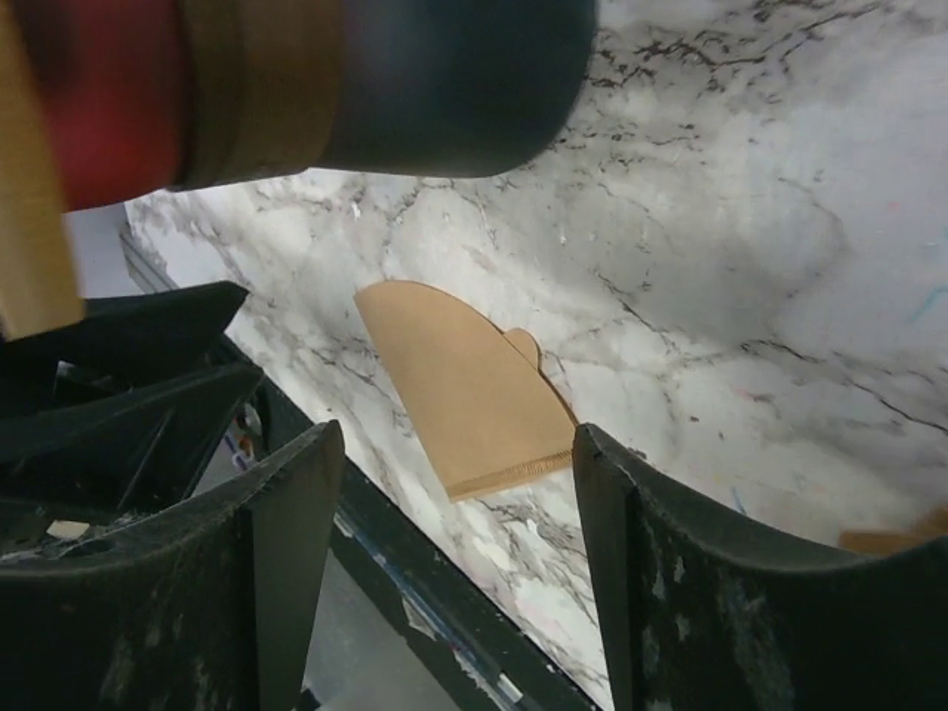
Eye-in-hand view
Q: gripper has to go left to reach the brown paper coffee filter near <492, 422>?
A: Nope
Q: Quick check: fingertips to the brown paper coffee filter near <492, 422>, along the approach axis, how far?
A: Roughly 2.3 inches
